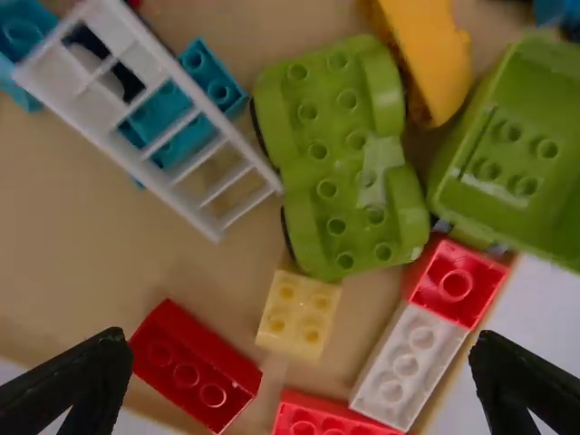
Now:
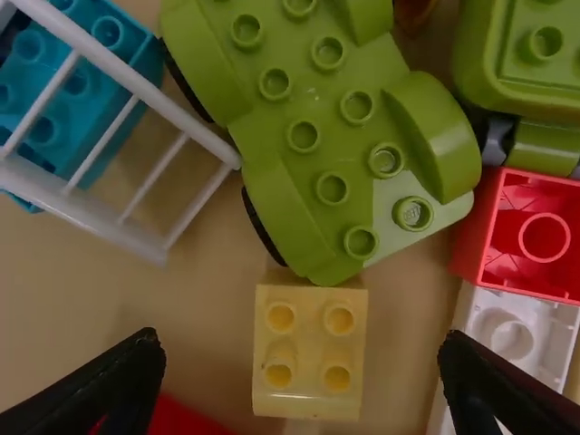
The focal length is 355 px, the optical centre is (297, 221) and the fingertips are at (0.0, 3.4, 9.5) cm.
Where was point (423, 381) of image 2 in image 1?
[362, 351]
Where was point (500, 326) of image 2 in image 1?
[419, 328]
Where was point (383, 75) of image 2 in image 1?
[388, 161]
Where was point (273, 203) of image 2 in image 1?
[298, 223]
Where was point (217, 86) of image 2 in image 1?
[280, 142]
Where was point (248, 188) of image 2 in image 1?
[285, 209]
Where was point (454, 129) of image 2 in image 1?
[418, 209]
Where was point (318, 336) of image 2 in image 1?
[305, 309]
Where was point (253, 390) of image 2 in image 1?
[259, 329]
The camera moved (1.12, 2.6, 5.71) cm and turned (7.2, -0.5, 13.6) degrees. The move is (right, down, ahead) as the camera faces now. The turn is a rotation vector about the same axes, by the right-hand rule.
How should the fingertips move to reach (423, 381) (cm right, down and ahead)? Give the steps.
Same point in image 1: (362, 351)
Lens distortion: small
With the camera's turn undone = (362, 351) rotated by (-7.2, 0.5, -13.6) degrees = (405, 383)
Shift in x = 405 - 423 = -18 px
Pixels from centre = 405 - 297 = 108 px
Depth = (focal length * move right - pixels from centre * move ahead) / shift = (355 * 1.12 - 108 * 5.71) / (-18) = (397.6 - 616.68) / (-18) = -219.08 / (-18) = 12.2 cm
Right of the camera = (x - centre x) * depth / focal length = (423 - 297) * 12.2 / 355 = 4.3 cm
Down from the camera = (y - centre y) * depth / focal length = (381 - 221) * 12.2 / 355 = 5.5 cm
Offset = (right, down, depth) - fingertips = (4.3, 5.5, 12.2) - (0.0, 3.4, 9.5) = (4.3, 2.1, 2.7) cm
Between the fingers? no
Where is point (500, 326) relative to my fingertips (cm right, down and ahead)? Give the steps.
Same point in image 1: (419, 328)
Lens distortion: small
With the camera's turn undone = (419, 328) rotated by (-7.2, 0.5, -13.6) degrees = (456, 345)
Shift in x = 456 - 500 = -44 px
Pixels from centre = 456 - 297 = 159 px
Depth = (focal length * move right - pixels from centre * move ahead) / shift = (355 * 1.12 - 159 * 5.71) / (-44) = (397.6 - 907.89) / (-44) = -510.29 / (-44) = 11.6 cm
Right of the camera = (x - centre x) * depth / focal length = (500 - 297) * 11.6 / 355 = 6.6 cm
Down from the camera = (y - centre y) * depth / focal length = (326 - 221) * 11.6 / 355 = 3.4 cm
Offset = (right, down, depth) - fingertips = (6.6, 3.4, 11.6) - (0.0, 3.4, 9.5) = (6.6, 0.0, 2.1) cm
Between the fingers? no
